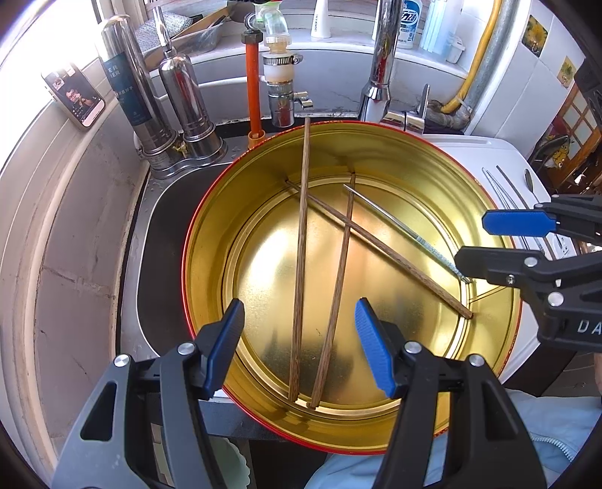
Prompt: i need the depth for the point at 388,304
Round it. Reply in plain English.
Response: The point at 388,304 sits 20 cm from the camera.

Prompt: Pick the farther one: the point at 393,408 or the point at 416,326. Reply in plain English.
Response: Of the point at 393,408 and the point at 416,326, the camera is farther from the point at 416,326.

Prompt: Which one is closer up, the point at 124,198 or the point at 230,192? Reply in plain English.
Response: When the point at 124,198 and the point at 230,192 are compared by distance to the camera, the closer is the point at 230,192.

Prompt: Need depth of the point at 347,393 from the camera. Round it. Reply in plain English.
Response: In this image, the depth of the point at 347,393 is roughly 17 cm.

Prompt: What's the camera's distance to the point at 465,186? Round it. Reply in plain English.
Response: From the lens, the point at 465,186 is about 18 cm away.

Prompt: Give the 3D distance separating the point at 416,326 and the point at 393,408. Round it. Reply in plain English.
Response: From the point at 416,326 to the point at 393,408 it is 8 cm.

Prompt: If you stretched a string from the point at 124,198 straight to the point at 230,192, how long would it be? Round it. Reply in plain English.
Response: The point at 124,198 and the point at 230,192 are 26 cm apart.

